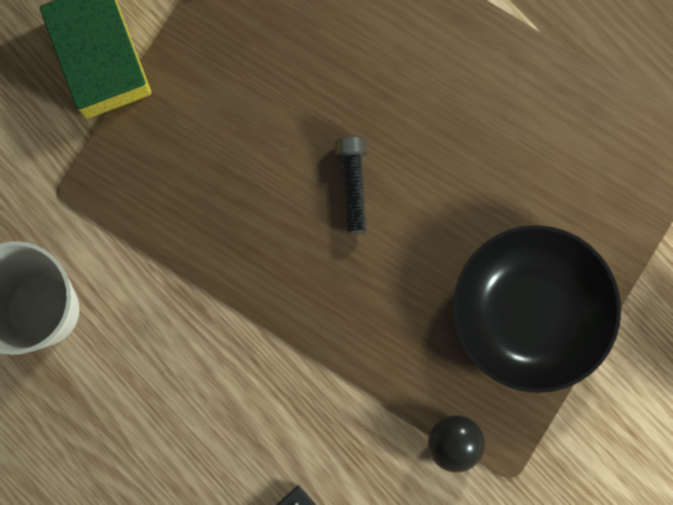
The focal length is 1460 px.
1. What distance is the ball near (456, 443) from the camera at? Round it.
Approximately 107 centimetres.
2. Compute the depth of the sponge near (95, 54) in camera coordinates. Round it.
Approximately 111 centimetres.
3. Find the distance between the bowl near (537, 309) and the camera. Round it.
Approximately 112 centimetres.
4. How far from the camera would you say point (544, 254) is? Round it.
Approximately 112 centimetres.
